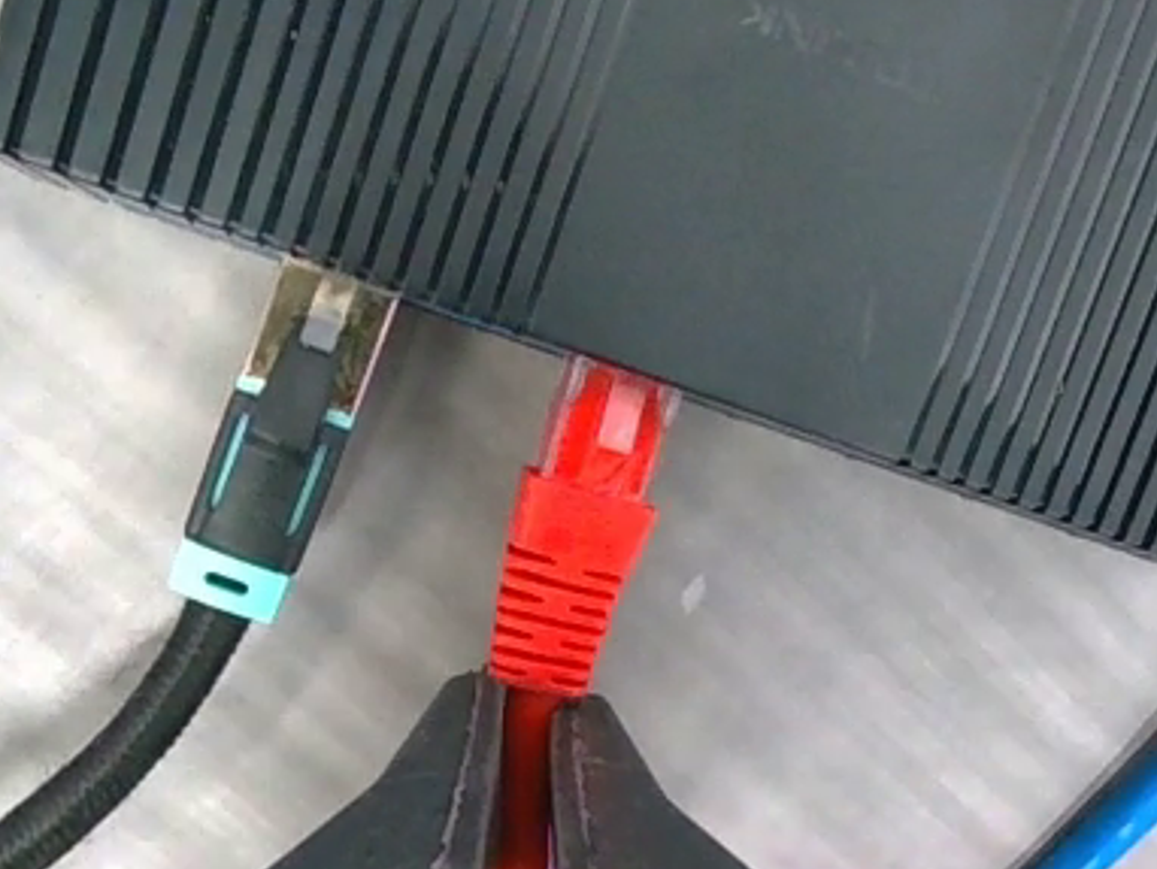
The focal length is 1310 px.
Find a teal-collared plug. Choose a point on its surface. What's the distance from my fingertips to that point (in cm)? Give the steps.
Where the fingertips would meet: at (525, 709), depth ≈ 14.9 cm
Teal-collared plug: at (283, 437), depth ≈ 12.4 cm
Ahead = object depth - fingertip depth = 12.4 - 14.9 = -2.5 cm
Right of the fingertips ≈ -2.2 cm
Down from the fingertips ≈ -2.9 cm
Total distance = sqrt(ahead^2 + right^2 + down^2) = sqrt((-2.5)^2 + (-2.2)^2 + (-2.9)^2) = 4.4 cm
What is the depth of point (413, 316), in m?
0.146
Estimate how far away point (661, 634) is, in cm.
15.8
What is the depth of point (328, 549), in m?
0.151
